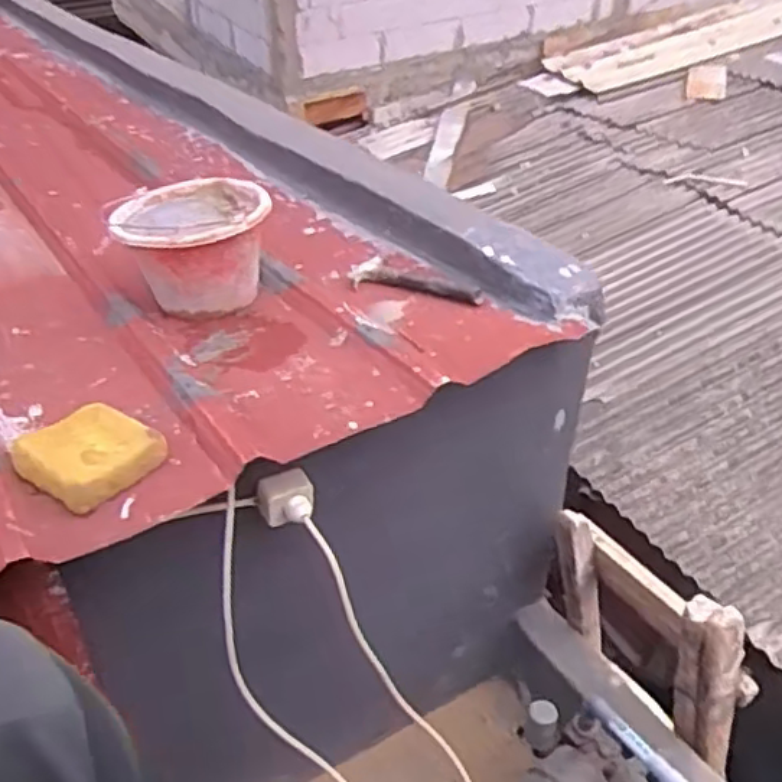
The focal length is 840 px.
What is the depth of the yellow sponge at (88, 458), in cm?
98.9
